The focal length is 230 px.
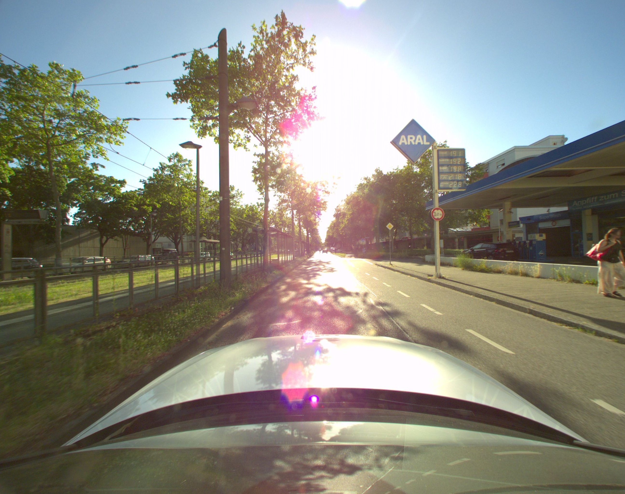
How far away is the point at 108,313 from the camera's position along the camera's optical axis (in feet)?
13.0

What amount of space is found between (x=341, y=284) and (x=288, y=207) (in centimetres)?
2531

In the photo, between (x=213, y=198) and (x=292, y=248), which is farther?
(x=213, y=198)

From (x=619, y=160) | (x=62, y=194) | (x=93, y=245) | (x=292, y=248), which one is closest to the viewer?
(x=619, y=160)

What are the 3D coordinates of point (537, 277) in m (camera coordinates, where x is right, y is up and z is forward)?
(8.56, -1.24, 9.08)

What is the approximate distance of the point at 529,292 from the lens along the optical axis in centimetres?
672

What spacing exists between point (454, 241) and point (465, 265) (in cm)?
4976

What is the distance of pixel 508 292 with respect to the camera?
22.8ft

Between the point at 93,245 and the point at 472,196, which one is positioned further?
the point at 93,245

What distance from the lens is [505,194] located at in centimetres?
1615

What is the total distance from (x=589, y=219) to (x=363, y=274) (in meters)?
19.3

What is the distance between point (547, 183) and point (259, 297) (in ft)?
57.0

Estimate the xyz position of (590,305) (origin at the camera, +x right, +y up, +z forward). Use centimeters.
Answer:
(613, -132, 523)

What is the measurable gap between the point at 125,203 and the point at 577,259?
4688cm

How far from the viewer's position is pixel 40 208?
92.8ft

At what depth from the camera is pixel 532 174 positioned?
1119 cm

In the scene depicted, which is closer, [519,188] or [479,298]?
[479,298]

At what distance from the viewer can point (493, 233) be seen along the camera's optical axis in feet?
143

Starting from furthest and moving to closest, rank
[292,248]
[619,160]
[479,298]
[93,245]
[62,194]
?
[93,245] → [292,248] → [62,194] → [619,160] → [479,298]

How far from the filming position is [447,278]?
10.1 m

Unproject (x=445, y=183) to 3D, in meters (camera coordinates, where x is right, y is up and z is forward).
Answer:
(5.91, 2.82, 10.71)

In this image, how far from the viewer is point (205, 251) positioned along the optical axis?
28191 millimetres

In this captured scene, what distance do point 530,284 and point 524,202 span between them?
1617 centimetres
